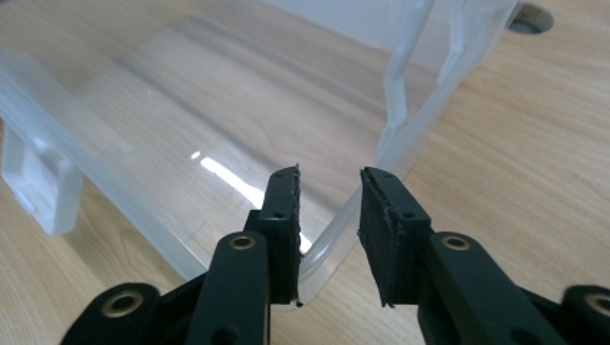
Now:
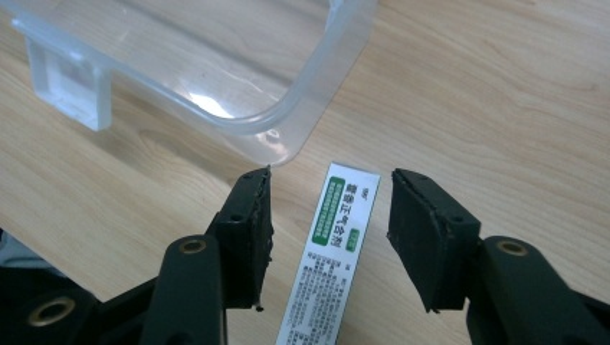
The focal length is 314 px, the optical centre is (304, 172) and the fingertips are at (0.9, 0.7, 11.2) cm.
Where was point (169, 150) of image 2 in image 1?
[150, 262]
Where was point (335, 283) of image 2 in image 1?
out of view
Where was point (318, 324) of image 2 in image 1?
out of view
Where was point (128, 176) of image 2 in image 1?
[90, 289]
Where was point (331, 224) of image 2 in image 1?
out of view
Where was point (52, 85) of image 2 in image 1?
[28, 168]
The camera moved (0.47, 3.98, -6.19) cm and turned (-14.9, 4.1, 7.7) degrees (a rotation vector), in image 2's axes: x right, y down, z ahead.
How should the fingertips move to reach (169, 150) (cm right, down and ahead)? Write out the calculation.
Same point in image 1: (150, 262)
Lens distortion: small
Corrected for the turn = (150, 262) rotated by (14.9, -4.1, -7.7) degrees = (137, 201)
Parallax in y = 201 - 150 = 51 px
Pixels from centre = 201 - 172 = 29 px
Depth = (focal length * move down - pixels from centre * move ahead) / parallax = (314 * 3.98 - 29 * (-6.19)) / 51 = (1249.72 - (-179.51)) / 51 = 1429.23 / 51 = 28.0 cm
Right of the camera = (x - centre x) * depth / focal length = (169 - 304) * 28.0 / 314 = -12.0 cm
Down from the camera = (y - centre y) * depth / focal length = (150 - 172) * 28.0 / 314 = -2.0 cm
From the fingertips = (right, down, depth) - fingertips = (-12.0, -2.0, 28.0) - (0.9, 0.7, 11.2) = (-12.9, -2.7, 16.8) cm
Would closing now pinch that exact spot? no
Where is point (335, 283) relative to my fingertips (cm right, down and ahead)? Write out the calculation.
Same point in image 1: out of view, so can't triangulate
Estimated depth: about 15.3 cm
Right of the camera = (x - centre x) * depth / focal length = (335 - 304) * 15.3 / 314 = 1.5 cm
Down from the camera = (y - centre y) * depth / focal length = (283 - 172) * 15.3 / 314 = 5.4 cm
From the fingertips = (right, down, depth) - fingertips = (1.5, 5.4, 15.3) - (0.9, 0.7, 11.2) = (0.6, 4.7, 4.1) cm
Would closing now pinch that exact spot? no
